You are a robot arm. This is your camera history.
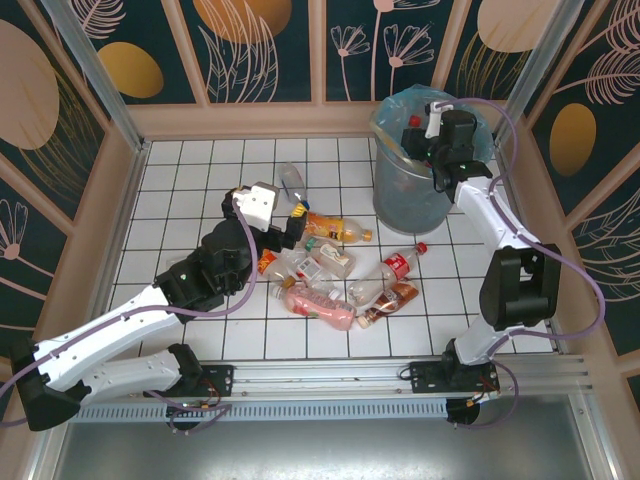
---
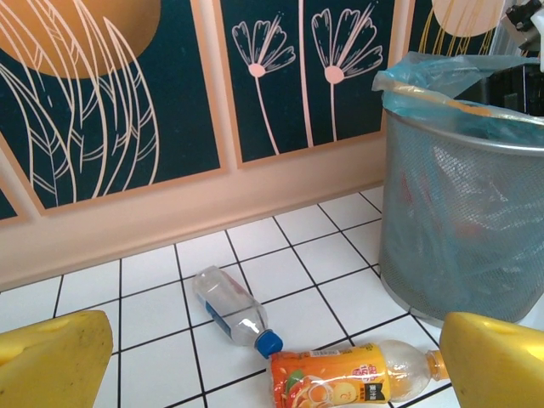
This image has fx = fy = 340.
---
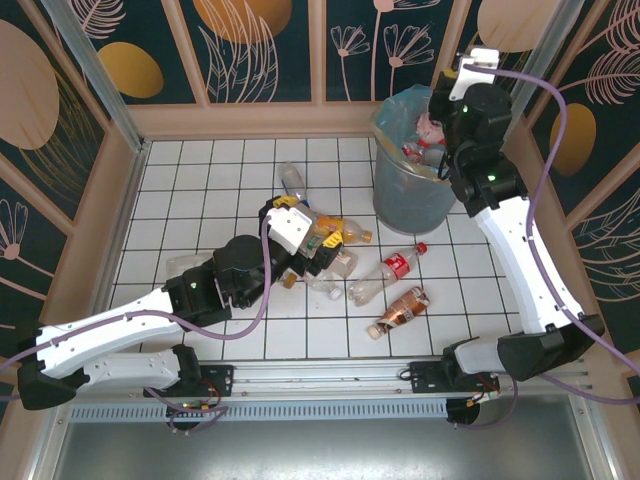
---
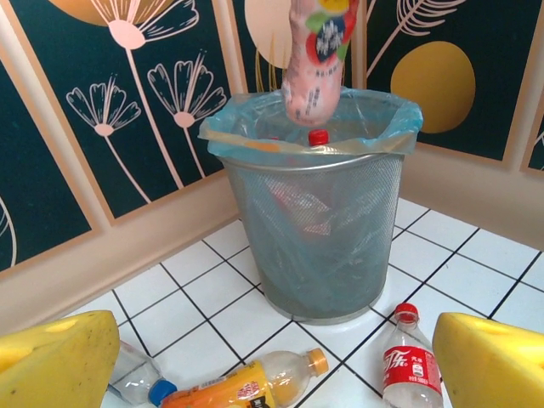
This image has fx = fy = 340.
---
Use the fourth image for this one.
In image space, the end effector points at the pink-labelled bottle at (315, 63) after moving up.
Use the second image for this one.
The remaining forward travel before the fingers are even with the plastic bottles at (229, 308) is 11 in.
